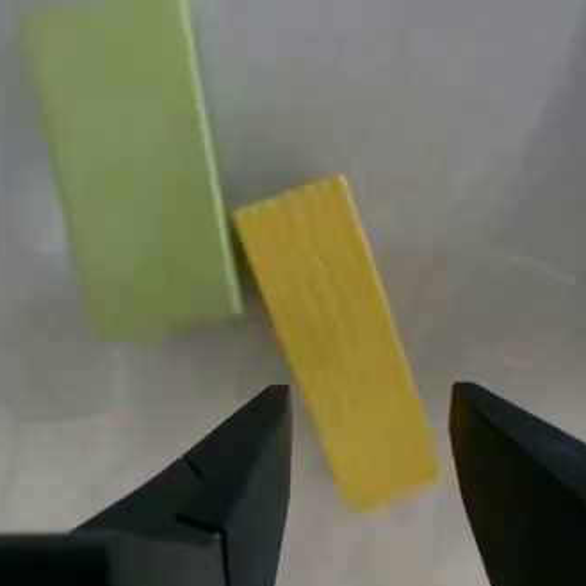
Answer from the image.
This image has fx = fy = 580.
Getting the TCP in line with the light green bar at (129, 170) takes 5 centimetres to the left and 4 centimetres up.
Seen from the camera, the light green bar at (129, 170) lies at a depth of 11 centimetres.
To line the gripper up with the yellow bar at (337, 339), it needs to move 1 centimetre to the left.
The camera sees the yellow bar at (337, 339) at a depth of 11 centimetres.
